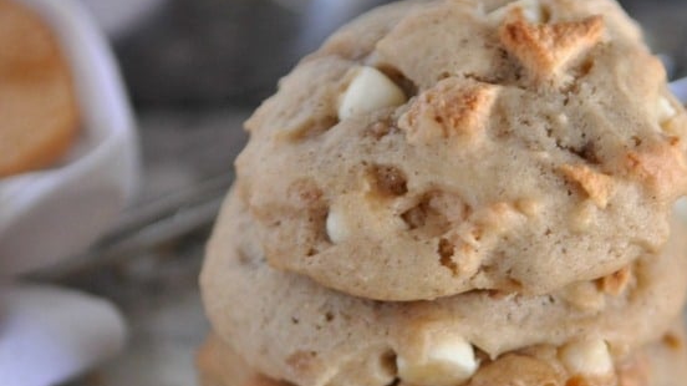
the top cookie at column 471, row 146 camera depth: 28.0 centimeters.
